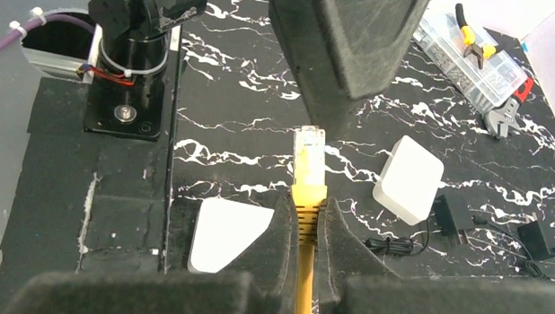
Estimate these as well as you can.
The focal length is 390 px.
Question: Depth comparison between the pale grey switch at pixel column 223, row 237 and the smaller square white box at pixel column 408, row 178: which is farther?
Answer: The smaller square white box

Question: The point at column 273, row 177 or the point at column 412, row 8, farther from camera?
Answer: The point at column 273, row 177

Question: depth check: the point at column 39, row 170 vs the point at column 249, row 88, which is farther
Answer: The point at column 249, row 88

Question: Distance of the point at column 90, row 109 from the lens? A rough figure will do.
Answer: Approximately 394 mm

Question: If you measured straight from the pale grey switch at pixel column 223, row 237 to the point at column 39, row 170 with a ruler, what would you get? A rough figure will do.
Answer: Approximately 169 mm

